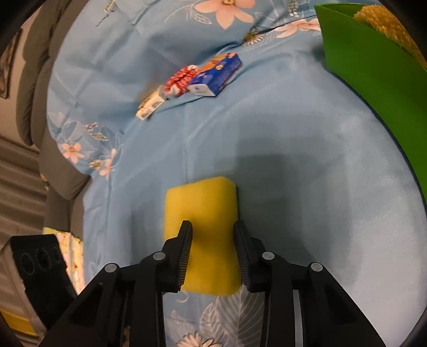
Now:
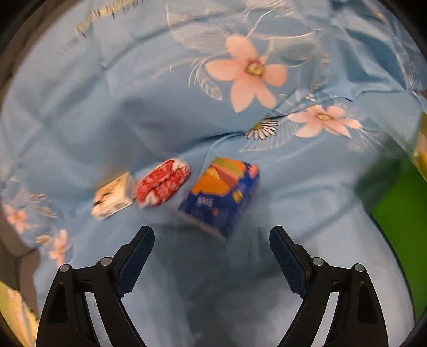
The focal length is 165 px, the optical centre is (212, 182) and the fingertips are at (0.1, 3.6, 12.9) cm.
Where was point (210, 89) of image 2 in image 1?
[202, 19]
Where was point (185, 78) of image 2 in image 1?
[183, 17]
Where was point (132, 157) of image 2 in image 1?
[163, 71]
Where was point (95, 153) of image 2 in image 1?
[138, 74]
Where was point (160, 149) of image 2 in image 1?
[181, 62]
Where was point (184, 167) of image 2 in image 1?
[196, 68]
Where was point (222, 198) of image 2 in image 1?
[209, 70]
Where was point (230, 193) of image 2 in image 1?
[214, 67]
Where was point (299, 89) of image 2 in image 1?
[276, 8]
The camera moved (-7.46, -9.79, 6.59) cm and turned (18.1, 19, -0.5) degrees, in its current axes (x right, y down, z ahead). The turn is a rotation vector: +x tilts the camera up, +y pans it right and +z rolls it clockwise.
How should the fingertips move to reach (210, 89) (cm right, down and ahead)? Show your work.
Same point in image 1: (202, 19)
Lens distortion: significant, but it mostly cancels in the depth
Corrected for the turn = (202, 19) rotated by (-18.1, -19, 0.5) degrees = (153, 93)
Disparity in x = 153 - 210 = -57 px
Pixels from centre = 153 - 212 = -59 px
Depth = (focal length * move right - pixels from centre * move ahead) / disparity = (165 * (-7.46) - (-59) * 6.59) / (-57) = (-1230.9 - (-388.81)) / (-57) = -842.09 / (-57) = 14.8 cm
Right of the camera ≈ -0.2 cm
Down from the camera ≈ -9.4 cm
From the fingertips = (right, down, depth) - fingertips = (-0.2, -9.4, 14.8) - (0.1, 3.6, 12.9) = (-0.3, -13.0, 1.9) cm
If I closed now, would that point be between the fingertips? no
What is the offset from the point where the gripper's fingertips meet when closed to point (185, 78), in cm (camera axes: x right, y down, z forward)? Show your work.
Same point in image 1: (183, 17)
Lens distortion: too large to triangulate
Depth by eye ≈ 13.6 cm
Right of the camera ≈ -2.7 cm
Down from the camera ≈ -10.1 cm
From the fingertips = (right, down, depth) - fingertips = (-2.7, -10.1, 13.6) - (0.1, 3.6, 12.9) = (-2.8, -13.7, 0.7) cm
If I closed now, would that point be between the fingertips? no
